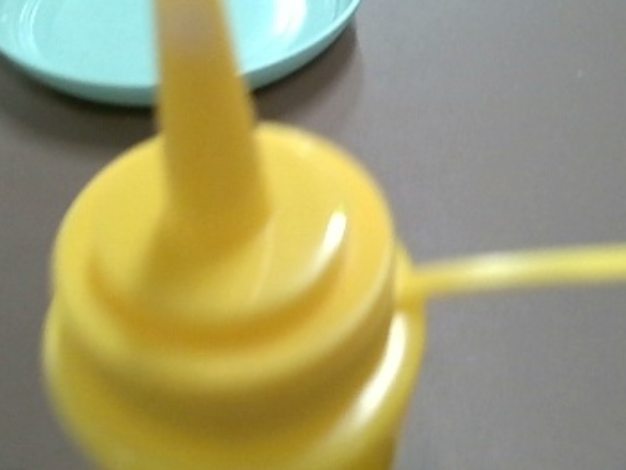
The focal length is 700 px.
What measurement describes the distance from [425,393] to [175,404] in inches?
6.85

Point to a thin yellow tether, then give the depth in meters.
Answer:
[605,269], 0.256 meters

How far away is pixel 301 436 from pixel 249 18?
1.046 feet

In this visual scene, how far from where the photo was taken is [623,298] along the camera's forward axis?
25.4 centimetres

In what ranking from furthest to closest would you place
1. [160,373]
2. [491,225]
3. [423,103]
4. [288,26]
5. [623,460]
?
[288,26] > [423,103] > [491,225] > [623,460] > [160,373]

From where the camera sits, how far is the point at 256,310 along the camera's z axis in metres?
0.064

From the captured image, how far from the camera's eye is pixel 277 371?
63 mm

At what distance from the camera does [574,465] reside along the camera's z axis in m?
0.213

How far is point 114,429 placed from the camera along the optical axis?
0.226ft

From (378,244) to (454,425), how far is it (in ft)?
0.531

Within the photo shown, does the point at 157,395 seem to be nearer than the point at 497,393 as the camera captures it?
Yes

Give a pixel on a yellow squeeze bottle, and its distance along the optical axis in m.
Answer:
[229, 346], 0.064 m

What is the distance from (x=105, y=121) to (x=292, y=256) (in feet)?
0.872

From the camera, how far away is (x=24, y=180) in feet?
0.942

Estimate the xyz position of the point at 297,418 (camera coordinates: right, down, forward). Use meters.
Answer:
(-0.002, 0.018, 0.067)

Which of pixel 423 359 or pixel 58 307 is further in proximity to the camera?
pixel 423 359

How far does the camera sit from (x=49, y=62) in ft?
1.069

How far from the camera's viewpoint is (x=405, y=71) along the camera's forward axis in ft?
1.115

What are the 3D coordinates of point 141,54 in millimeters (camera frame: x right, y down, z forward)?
(-84, -88, 336)
